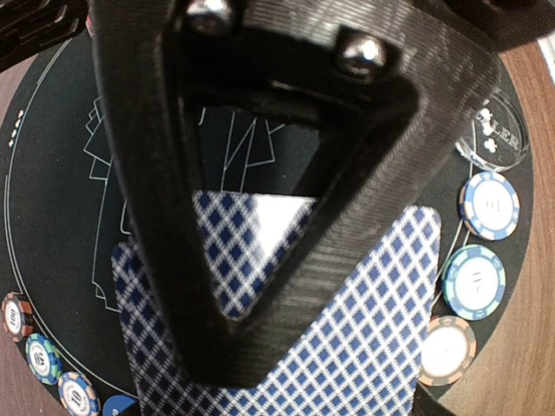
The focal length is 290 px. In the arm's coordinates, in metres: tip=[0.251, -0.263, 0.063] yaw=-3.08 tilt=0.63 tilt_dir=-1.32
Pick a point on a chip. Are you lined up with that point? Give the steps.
Chip: pixel (449, 344)
Spot straight below the gripper: (288, 368)
Offset right in the image ≈ 0.080 m
Offset up in the image ≈ -0.007 m (as if seen from straight overhead; perspective puts the point's pixel above the landing spot)
Image right, in the arm's axes = (cos(yaw), sin(yaw)) = (cos(-3.08), sin(-3.08)) = (-0.998, -0.062)
Image up, in the arm's axes = (-sin(yaw), cos(yaw)) = (0.062, -0.998)
Move = offset right × image right + offset up × image up = 0.080 × (-0.998, -0.062) + (-0.007) × (0.062, -0.998) = (-0.080, 0.002) m
New position = tip + move = (0.251, -0.263) + (-0.080, 0.002) = (0.171, -0.261) m
Length of the move = √((-0.080)² + 0.002²) = 0.080 m
Lined up (within 0.02 m)? 0.080 ≥ 0.02, so no
